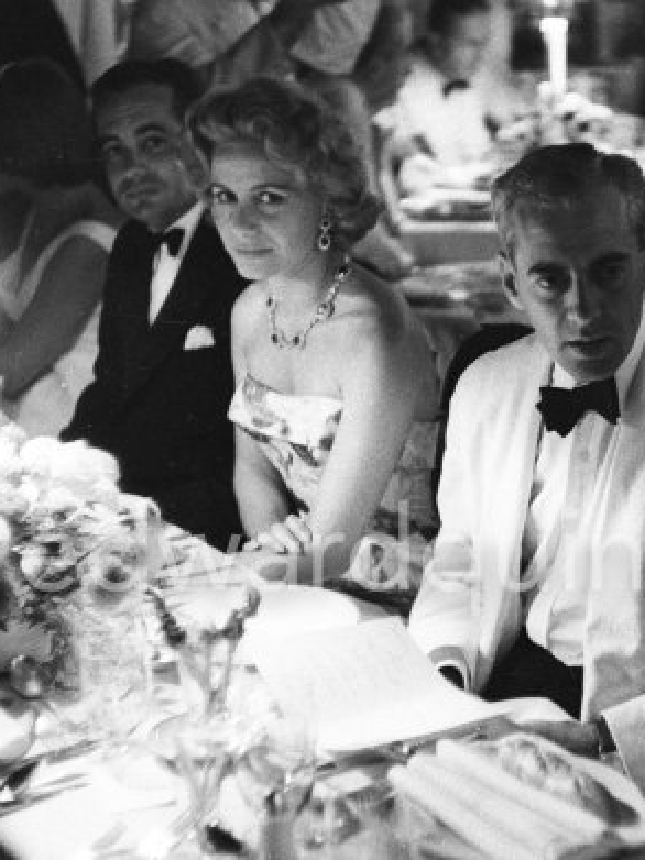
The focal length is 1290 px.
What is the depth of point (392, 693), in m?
2.07
